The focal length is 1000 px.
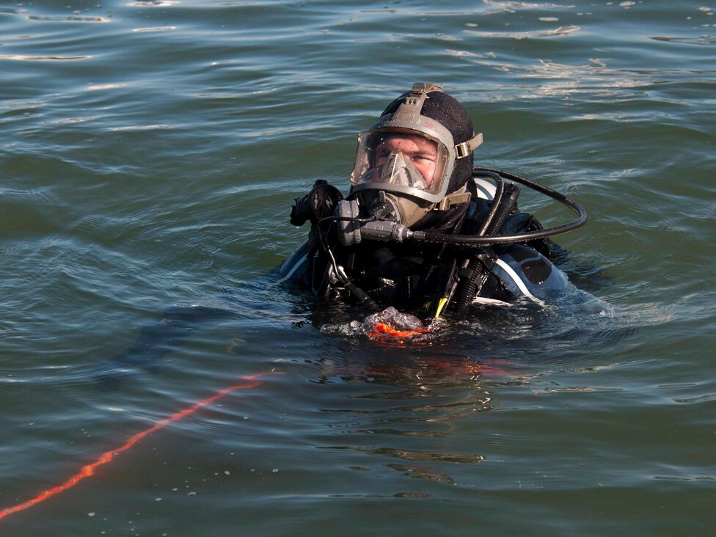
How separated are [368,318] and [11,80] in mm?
6185

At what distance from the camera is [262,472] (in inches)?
131

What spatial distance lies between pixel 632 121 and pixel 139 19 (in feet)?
19.8

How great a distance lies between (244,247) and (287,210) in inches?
25.3

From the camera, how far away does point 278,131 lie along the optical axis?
775 cm

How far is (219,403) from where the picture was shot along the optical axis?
3.84 m

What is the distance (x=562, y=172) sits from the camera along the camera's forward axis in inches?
274

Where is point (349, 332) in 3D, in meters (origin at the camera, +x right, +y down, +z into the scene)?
(-0.04, 0.28, 4.36)

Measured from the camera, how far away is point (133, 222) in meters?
6.32

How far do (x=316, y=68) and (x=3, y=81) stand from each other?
2863mm

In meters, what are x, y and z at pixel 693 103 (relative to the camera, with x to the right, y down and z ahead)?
(2.66, -1.31, 7.93)

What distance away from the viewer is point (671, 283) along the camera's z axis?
5.33 meters

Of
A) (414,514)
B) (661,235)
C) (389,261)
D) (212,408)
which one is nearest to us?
(414,514)

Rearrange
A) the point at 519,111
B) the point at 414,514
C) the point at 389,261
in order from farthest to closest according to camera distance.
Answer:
the point at 519,111 → the point at 389,261 → the point at 414,514

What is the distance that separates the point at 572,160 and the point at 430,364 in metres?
3.50

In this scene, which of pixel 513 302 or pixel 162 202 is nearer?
pixel 513 302

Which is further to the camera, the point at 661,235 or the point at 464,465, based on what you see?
the point at 661,235

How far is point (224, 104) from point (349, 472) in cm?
563

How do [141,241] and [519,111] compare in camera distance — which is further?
[519,111]

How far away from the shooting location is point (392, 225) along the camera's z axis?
13.5 ft

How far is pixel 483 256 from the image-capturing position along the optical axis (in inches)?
170

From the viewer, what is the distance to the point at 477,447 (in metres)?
3.48

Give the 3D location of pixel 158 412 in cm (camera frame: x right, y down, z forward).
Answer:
(-75, 54, 376)
